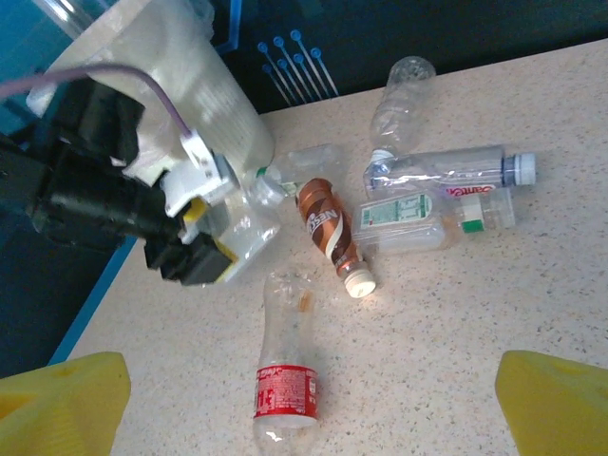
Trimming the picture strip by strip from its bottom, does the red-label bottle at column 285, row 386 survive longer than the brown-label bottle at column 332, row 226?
no
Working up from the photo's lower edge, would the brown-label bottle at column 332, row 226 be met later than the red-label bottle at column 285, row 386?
yes
